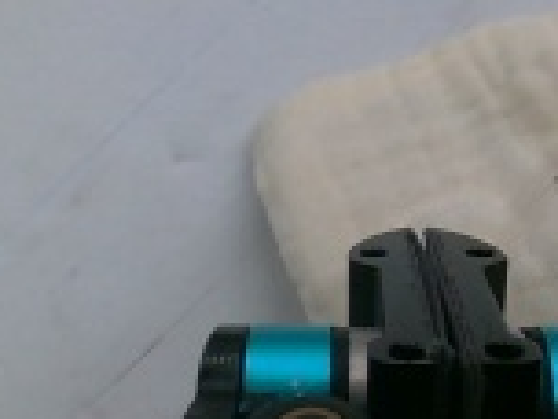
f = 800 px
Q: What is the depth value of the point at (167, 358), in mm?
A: about 137 mm
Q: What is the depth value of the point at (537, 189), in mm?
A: about 127 mm
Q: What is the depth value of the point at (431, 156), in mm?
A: about 142 mm
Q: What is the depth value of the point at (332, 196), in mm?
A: about 140 mm
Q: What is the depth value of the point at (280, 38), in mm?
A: about 166 mm
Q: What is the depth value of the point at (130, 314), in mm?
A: about 142 mm
